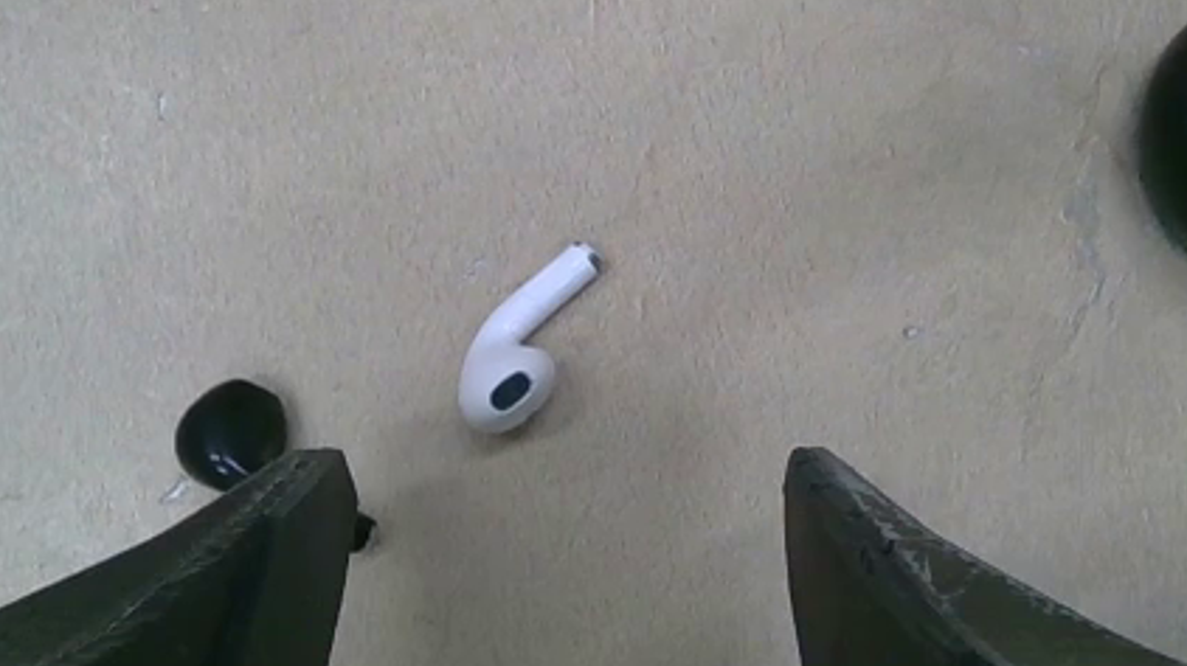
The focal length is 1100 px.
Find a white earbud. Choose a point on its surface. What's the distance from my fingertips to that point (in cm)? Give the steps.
Where the fingertips would meet: pixel (558, 475), depth ≈ 14.8 cm
White earbud: pixel (507, 377), depth ≈ 15.8 cm
Ahead = object depth - fingertip depth = 15.8 - 14.8 = 1.0 cm
Right of the fingertips ≈ -0.8 cm
Down from the fingertips ≈ -1.2 cm
Straight-line distance = √(ahead² + right² + down²) = √(1.0² + (-0.8)² + (-1.2)²) = 1.8 cm
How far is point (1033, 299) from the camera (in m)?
0.182
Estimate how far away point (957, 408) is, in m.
0.179
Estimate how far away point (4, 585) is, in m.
0.163
